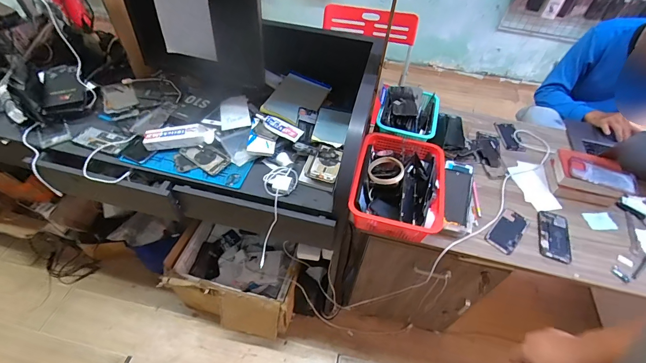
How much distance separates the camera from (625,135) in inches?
42.09

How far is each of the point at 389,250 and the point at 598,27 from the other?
103.1cm

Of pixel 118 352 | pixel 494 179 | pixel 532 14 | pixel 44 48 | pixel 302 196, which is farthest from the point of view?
pixel 532 14

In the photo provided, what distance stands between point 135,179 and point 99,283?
2.622 ft

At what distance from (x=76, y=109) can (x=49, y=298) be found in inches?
35.99

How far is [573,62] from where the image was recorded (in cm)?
118.6

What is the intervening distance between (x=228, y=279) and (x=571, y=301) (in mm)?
1451

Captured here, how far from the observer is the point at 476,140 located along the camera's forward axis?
3.293ft

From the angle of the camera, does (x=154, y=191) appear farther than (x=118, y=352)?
No

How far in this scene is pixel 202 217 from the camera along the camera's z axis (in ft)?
3.081

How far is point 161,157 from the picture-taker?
892 mm

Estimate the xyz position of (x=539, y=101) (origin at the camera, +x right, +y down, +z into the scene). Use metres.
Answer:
(0.847, -0.313, 1.273)

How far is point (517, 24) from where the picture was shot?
220.9 cm

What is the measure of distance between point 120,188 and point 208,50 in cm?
44.9

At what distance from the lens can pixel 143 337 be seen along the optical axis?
1.301m

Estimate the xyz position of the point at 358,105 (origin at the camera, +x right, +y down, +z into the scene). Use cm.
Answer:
(8.8, -18.9, 80.3)

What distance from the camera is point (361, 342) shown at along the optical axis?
1.321 m

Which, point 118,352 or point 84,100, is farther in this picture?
point 118,352

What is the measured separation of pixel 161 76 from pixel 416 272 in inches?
40.90

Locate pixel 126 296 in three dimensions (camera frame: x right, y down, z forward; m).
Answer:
(-0.842, 0.491, 1.390)

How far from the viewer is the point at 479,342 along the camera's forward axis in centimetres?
133.3

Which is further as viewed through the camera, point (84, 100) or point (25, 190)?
point (25, 190)

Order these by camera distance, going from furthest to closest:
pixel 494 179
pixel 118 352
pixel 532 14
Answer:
pixel 532 14
pixel 118 352
pixel 494 179
